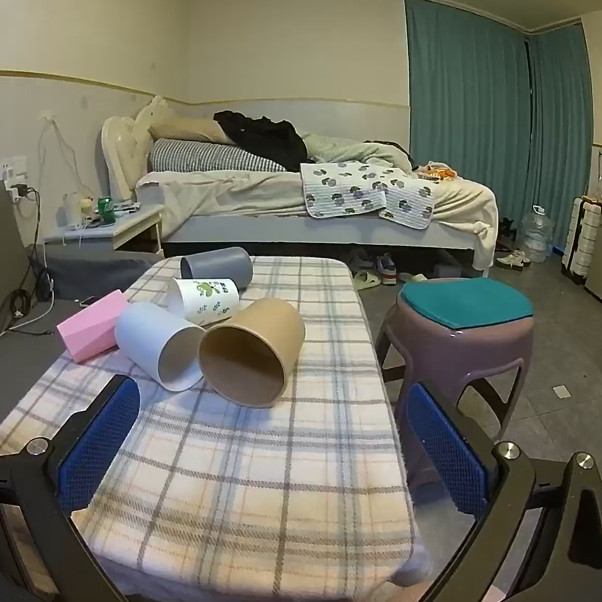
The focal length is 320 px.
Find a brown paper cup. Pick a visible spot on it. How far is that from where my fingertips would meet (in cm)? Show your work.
Where the fingertips would meet: at (277, 375), depth ≈ 12.9 cm
Brown paper cup: at (249, 353), depth ≈ 35.5 cm
Ahead = object depth - fingertip depth = 35.5 - 12.9 = 22.6 cm
Right of the fingertips ≈ -2.9 cm
Down from the fingertips ≈ 3.8 cm
Straight-line distance = sqrt(ahead^2 + right^2 + down^2) = sqrt(22.6^2 + (-2.9)^2 + 3.8^2) = 23.1 cm
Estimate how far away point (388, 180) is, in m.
1.47
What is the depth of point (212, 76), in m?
2.51
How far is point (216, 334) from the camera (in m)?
0.29
